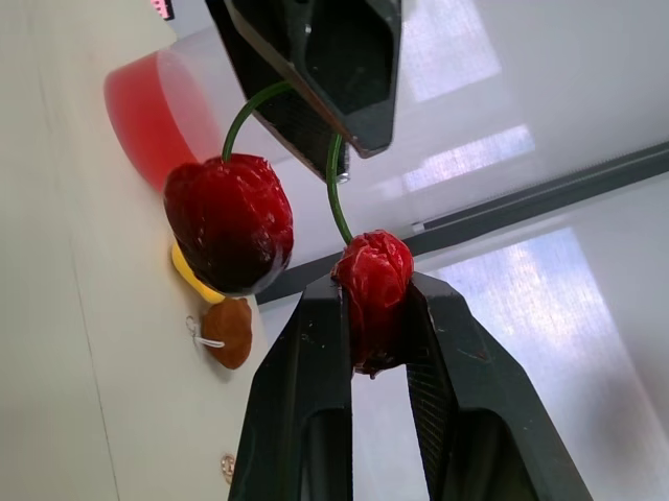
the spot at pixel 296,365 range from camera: 0.06 m
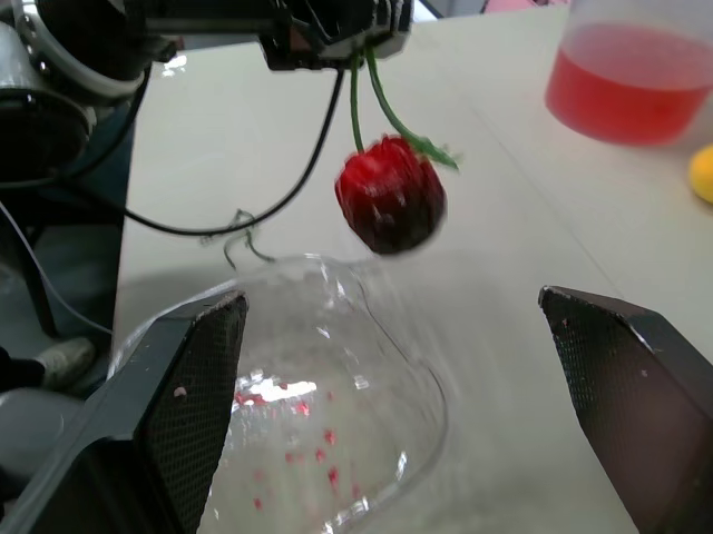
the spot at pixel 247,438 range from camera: 0.28 m
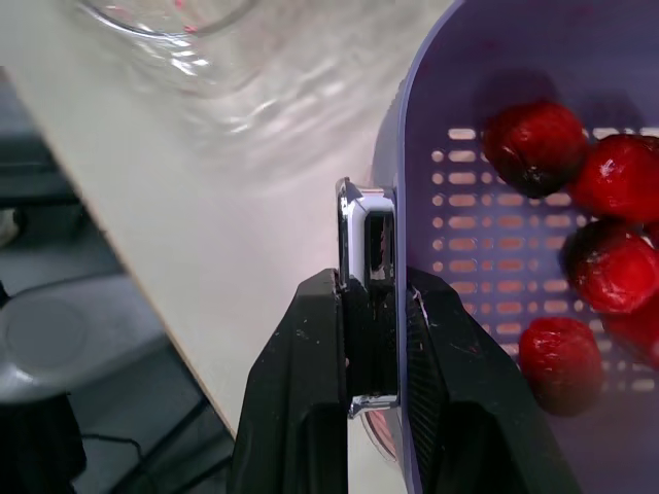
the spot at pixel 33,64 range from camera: 0.20 m
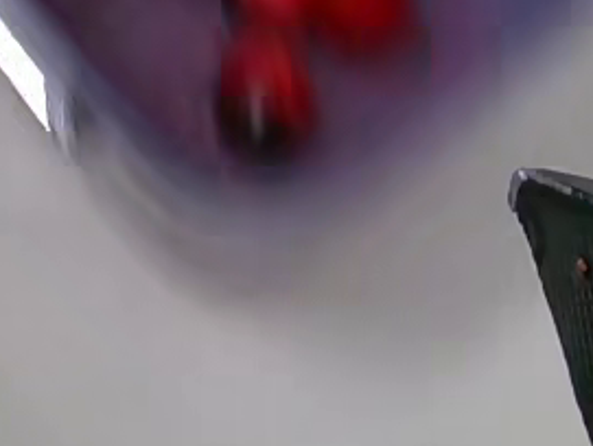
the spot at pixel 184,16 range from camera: 0.25 m
